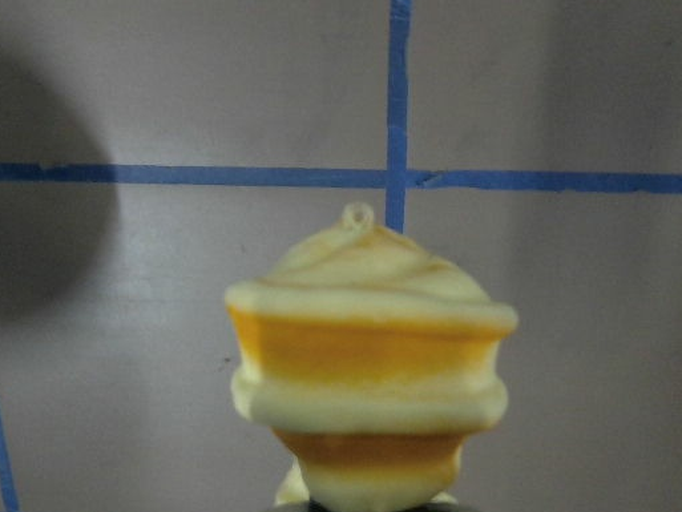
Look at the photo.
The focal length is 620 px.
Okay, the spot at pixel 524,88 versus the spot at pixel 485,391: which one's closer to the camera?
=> The spot at pixel 485,391.
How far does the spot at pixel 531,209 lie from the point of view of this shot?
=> 12.7 inches.
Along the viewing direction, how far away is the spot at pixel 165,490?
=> 15.5 inches.
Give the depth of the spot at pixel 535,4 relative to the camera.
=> 11.4 inches.
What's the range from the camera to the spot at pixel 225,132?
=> 12.5 inches.
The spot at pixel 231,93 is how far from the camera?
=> 12.2 inches.
